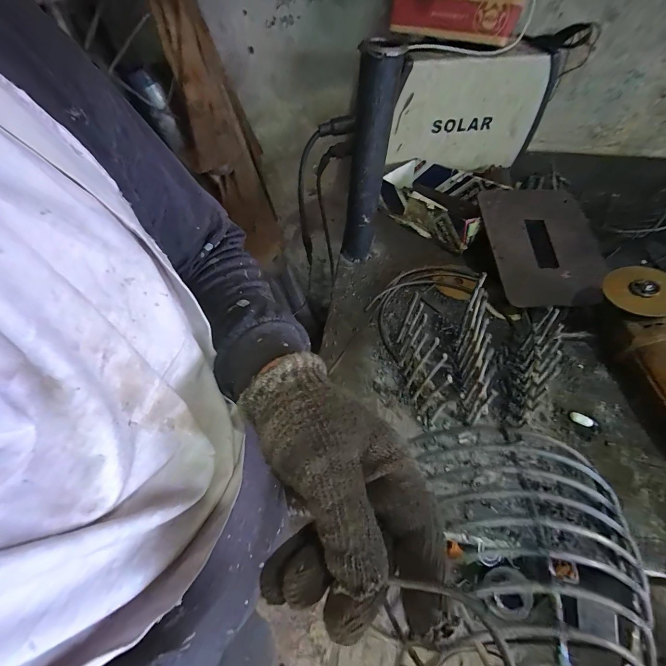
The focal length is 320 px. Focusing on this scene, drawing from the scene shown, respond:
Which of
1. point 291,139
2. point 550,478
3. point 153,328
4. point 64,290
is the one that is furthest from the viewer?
point 291,139

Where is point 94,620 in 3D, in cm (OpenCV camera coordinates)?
(-11.2, 13.5, 15.0)

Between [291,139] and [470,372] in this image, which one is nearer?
[470,372]

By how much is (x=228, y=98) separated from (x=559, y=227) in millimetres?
759

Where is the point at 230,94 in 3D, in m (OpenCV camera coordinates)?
(-0.242, -0.562, 0.755)

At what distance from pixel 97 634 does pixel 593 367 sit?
583mm

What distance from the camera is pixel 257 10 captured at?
74.4cm

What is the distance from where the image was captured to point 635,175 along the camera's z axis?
770mm

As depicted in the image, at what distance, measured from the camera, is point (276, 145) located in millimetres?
987

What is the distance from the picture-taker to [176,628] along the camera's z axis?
0.220 metres

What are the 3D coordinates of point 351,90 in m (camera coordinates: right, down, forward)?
(0.047, -0.612, 0.810)

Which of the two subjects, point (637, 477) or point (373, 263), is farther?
point (373, 263)

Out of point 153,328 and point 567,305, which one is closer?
point 153,328

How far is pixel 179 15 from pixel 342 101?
0.399 m

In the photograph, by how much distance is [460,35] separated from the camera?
1.853 feet

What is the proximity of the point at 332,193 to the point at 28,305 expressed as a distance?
108.9 centimetres

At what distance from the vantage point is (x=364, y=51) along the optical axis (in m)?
0.362

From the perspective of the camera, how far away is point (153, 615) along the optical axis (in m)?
0.169

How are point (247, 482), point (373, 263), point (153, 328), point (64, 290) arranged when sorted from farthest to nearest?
point (373, 263) → point (247, 482) → point (153, 328) → point (64, 290)

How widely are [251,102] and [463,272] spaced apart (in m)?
0.796

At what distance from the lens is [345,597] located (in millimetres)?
153

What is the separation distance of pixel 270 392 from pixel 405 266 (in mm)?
455

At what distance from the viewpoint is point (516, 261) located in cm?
52.4
